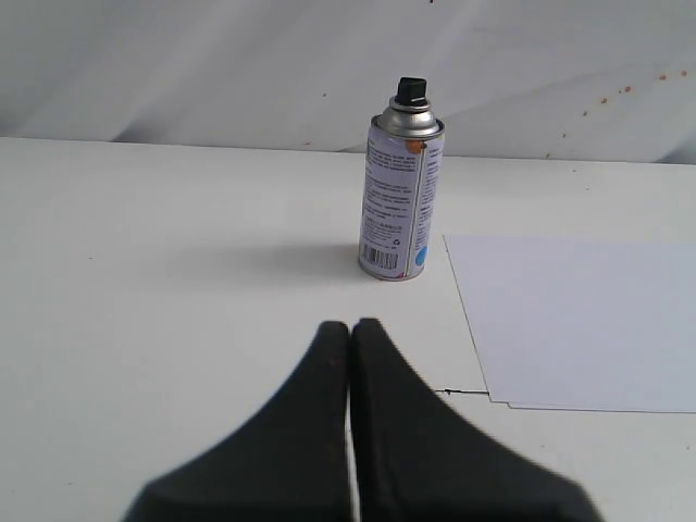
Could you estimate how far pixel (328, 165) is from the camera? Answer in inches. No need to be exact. 26 in
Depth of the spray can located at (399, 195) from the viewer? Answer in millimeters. 418 mm
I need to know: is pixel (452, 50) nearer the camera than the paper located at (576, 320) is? No
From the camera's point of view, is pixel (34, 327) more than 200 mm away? Yes
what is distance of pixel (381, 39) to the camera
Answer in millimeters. 613 mm
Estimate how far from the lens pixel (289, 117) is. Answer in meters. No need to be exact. 0.67 m
